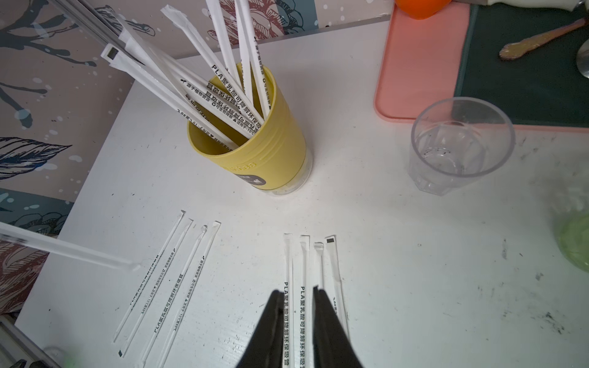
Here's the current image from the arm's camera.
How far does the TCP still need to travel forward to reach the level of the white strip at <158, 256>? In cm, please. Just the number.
22.9
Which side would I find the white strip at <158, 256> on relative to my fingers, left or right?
left
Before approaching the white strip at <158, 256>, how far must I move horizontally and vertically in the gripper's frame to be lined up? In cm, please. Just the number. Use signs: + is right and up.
[-26.5, -20.7]
